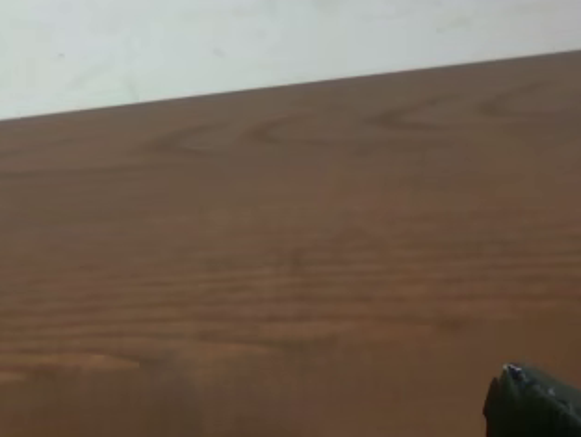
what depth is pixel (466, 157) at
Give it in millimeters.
Around 485 mm.
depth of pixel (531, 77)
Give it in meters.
0.600 m.
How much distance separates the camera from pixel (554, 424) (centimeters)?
The camera is 8.6 cm from pixel (554, 424).
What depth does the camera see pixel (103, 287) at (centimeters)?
Around 37.0 cm.
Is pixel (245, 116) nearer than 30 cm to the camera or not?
No
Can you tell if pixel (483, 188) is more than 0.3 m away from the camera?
Yes
